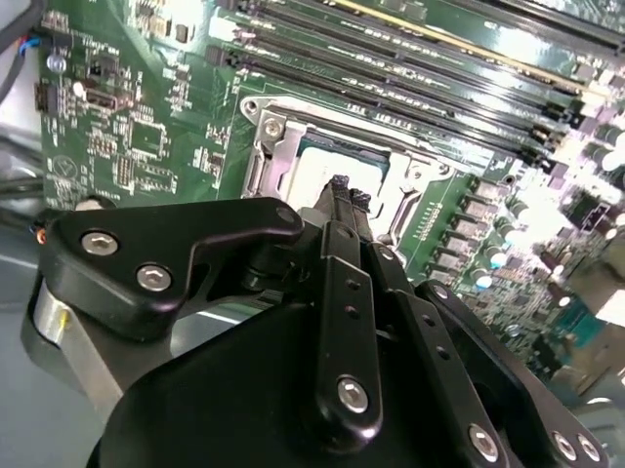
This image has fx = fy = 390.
(1) Find the real distance, not the image one, between the spot at 197,198 and the spot at 390,31.
A. 12 centimetres
B. 6 centimetres
Solution: A.
(2) From this vantage point, how far off is the spot at 390,31?
A. 25 centimetres
B. 42 centimetres
C. 15 centimetres
D. 68 centimetres
Solution: C.
(3) Looking at this photo, what's the depth of the spot at 197,198?
A. 38 centimetres
B. 20 centimetres
Solution: B.
(4) Compare the depth of the spot at 91,93 and the spot at 479,217. Which is farther?
A. the spot at 479,217
B. the spot at 91,93
Solution: A.
(5) Quick one: depth of the spot at 278,96?
A. 10 centimetres
B. 29 centimetres
C. 50 centimetres
D. 17 centimetres
Solution: D.
(6) Depth of the spot at 399,17 from the viewer?
A. 9 centimetres
B. 15 centimetres
C. 5 centimetres
Solution: B.
